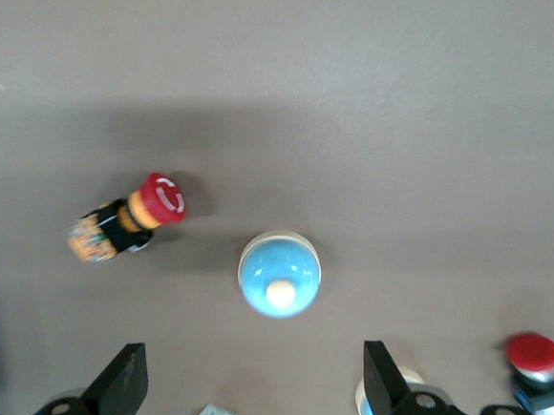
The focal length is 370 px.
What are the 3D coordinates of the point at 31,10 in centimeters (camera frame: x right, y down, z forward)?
(-16.1, -13.0, 24.4)

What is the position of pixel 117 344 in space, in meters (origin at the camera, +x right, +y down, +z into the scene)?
(-0.136, 0.117, 0.312)

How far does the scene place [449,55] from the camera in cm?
25.0

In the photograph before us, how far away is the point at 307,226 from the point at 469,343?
17.7 cm

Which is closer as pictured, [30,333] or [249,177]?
[249,177]

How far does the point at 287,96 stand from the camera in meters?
0.258

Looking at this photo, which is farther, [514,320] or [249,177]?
[514,320]

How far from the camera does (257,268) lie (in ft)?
0.839

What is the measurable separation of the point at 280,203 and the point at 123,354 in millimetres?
165

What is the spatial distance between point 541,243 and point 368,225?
0.138 m

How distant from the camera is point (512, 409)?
94 millimetres

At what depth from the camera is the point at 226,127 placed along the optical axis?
0.264m

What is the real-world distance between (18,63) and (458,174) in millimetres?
319

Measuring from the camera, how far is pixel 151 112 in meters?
0.261

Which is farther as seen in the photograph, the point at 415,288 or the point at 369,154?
the point at 415,288

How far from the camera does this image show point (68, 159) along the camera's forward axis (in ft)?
0.888

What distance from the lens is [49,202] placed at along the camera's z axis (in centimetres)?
27.9

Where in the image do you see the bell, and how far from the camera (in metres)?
(279, 274), 0.252 metres
